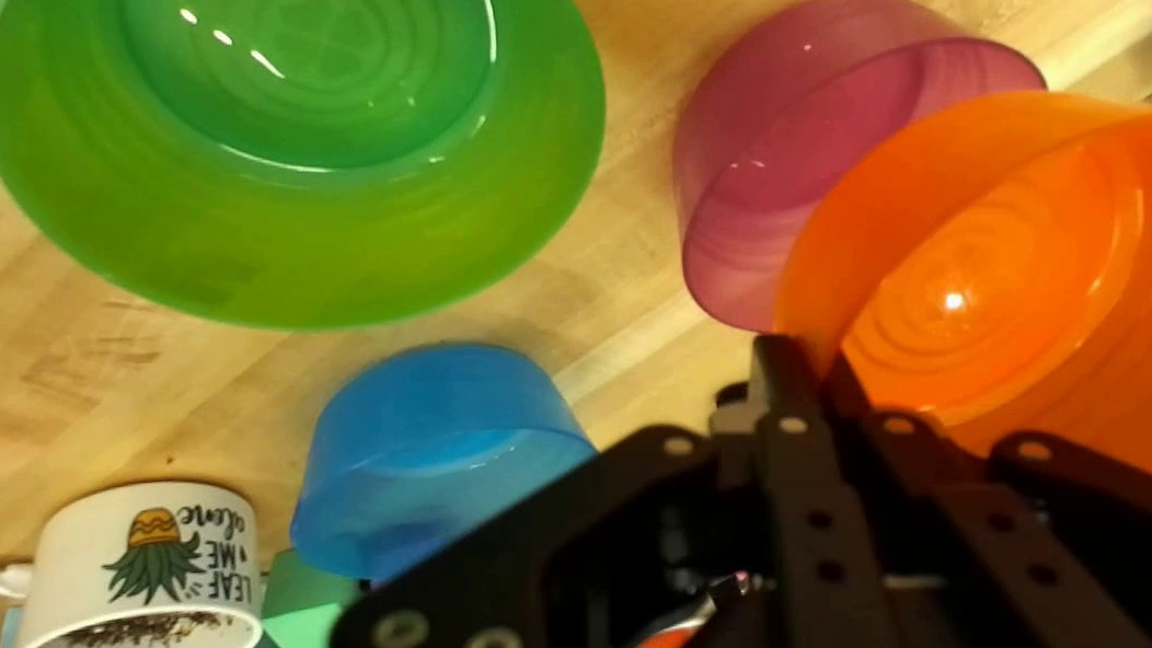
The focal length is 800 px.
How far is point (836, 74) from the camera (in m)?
0.208
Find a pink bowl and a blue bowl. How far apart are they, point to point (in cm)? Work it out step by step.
Pink bowl: pixel (798, 145), depth ≈ 27.4 cm
Blue bowl: pixel (448, 425), depth ≈ 27.5 cm
Offset in the image plane ≈ 15.3 cm
Depth offset = 27.5 - 27.4 = 0.1 cm
Total distance = √(offset in the image plane² + depth offset²) = √(15.3² + 0.1²) = 15.3 cm
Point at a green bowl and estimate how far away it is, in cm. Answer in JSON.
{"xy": [306, 227], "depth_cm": 22.0}
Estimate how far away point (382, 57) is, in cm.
20.7
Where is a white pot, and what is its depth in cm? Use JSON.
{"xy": [136, 582], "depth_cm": 29.1}
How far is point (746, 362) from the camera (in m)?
0.390
